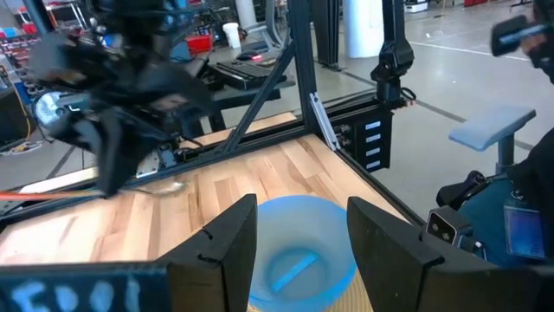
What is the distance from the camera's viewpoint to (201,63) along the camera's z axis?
3.466 feet

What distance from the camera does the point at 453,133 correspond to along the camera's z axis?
2.475 feet

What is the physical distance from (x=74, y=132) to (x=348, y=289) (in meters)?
0.367

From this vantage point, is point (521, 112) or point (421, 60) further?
point (421, 60)

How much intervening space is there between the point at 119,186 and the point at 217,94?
0.746 metres

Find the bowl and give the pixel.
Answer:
(294, 251)

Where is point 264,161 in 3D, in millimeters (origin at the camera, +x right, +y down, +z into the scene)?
(-35, 7, 651)

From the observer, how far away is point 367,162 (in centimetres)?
80.6

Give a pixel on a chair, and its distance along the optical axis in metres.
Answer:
[493,134], 0.703 metres

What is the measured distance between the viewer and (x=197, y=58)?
44.58 inches

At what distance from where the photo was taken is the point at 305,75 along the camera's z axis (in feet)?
2.130

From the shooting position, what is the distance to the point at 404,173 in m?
1.830

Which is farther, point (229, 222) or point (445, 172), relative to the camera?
point (445, 172)

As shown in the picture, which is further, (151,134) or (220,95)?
(220,95)

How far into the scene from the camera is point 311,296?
35.0 cm

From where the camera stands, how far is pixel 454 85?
2.906 metres

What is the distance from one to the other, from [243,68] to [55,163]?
110.56 inches

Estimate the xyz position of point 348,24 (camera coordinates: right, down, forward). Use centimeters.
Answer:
(94.7, -183.7, 382.9)

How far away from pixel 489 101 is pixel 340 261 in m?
2.864
